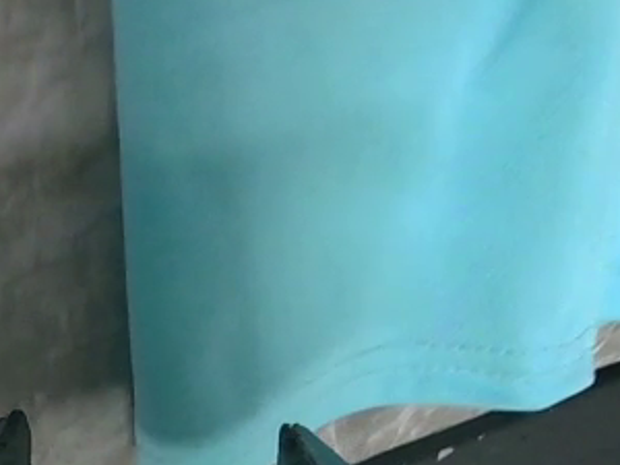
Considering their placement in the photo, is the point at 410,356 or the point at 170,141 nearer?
the point at 170,141

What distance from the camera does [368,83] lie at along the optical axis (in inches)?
6.17

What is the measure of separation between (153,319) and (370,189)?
5.1 centimetres

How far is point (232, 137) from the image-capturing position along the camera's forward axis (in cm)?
14.3

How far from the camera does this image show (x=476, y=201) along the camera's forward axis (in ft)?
0.601

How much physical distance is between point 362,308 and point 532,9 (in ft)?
0.223

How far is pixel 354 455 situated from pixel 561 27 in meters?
0.116

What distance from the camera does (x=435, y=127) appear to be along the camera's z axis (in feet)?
0.568

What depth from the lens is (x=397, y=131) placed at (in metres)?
0.167

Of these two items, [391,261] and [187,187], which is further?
[391,261]

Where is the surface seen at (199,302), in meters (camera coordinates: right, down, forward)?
(-0.021, 0.013, 0.151)

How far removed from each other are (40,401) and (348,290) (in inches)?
2.70

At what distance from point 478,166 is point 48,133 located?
0.301 ft

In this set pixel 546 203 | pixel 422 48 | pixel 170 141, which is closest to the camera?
pixel 170 141

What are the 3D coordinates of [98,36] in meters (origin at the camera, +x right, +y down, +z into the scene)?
(-0.035, -0.032, 0.133)

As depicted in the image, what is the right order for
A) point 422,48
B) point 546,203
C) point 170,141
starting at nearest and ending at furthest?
point 170,141 < point 422,48 < point 546,203

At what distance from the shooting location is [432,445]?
23.8 cm

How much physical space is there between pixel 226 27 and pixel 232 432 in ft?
0.260

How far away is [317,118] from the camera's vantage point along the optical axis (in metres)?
0.153

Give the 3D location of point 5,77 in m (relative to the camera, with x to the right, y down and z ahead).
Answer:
(-0.048, -0.025, 0.127)

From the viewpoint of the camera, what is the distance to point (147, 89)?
0.441ft

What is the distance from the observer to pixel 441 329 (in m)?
0.192
